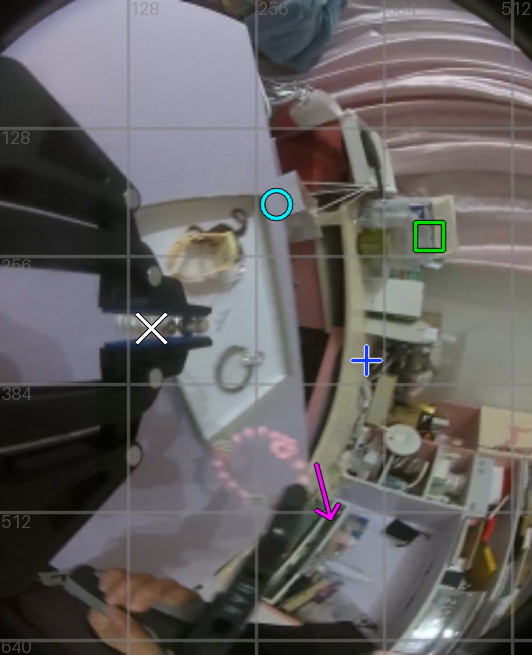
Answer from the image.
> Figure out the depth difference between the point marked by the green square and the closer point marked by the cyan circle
Around 216 millimeters.
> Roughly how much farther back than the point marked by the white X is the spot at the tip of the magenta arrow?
Around 613 millimeters.
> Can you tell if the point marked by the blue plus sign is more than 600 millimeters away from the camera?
Yes.
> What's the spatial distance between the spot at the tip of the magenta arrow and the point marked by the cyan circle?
Around 1024 millimeters.
